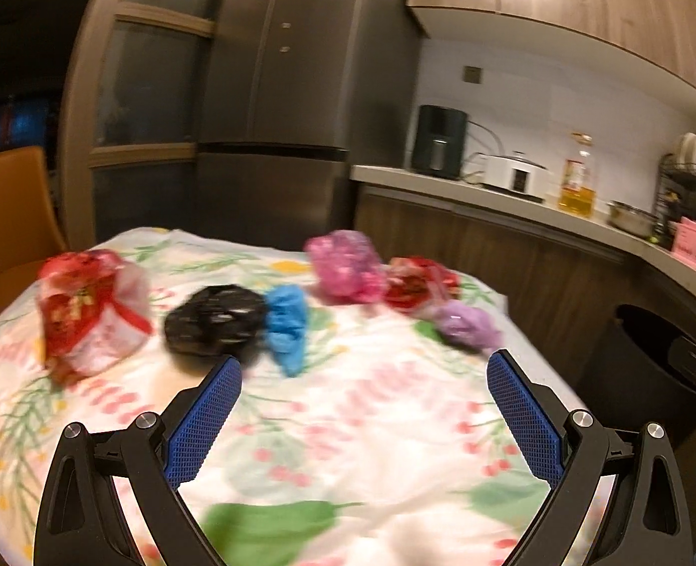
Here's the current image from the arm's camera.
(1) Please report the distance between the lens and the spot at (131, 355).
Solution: 22.5 cm
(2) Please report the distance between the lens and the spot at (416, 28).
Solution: 103.0 cm
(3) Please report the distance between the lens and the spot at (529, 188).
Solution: 93.4 cm
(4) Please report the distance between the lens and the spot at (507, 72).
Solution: 104.4 cm
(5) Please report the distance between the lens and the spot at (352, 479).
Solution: 17.2 cm
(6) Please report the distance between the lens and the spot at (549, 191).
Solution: 113.6 cm
